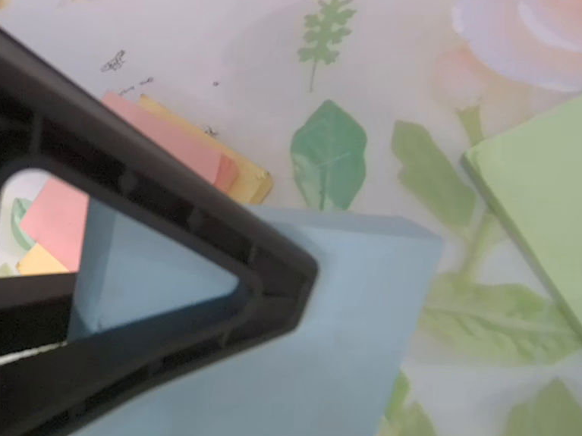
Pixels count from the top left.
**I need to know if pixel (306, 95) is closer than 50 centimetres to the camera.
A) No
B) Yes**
B)

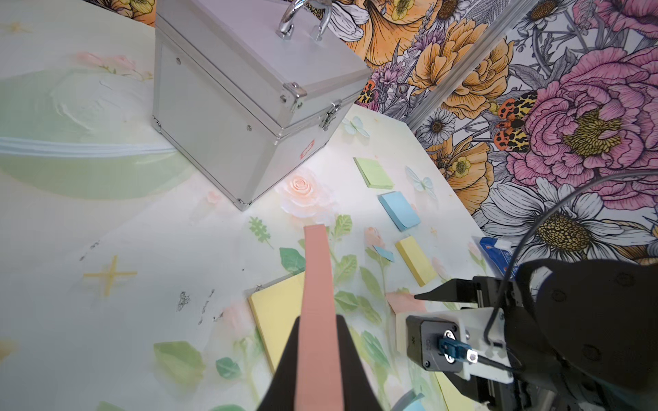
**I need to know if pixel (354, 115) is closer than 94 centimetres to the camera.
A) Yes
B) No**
A)

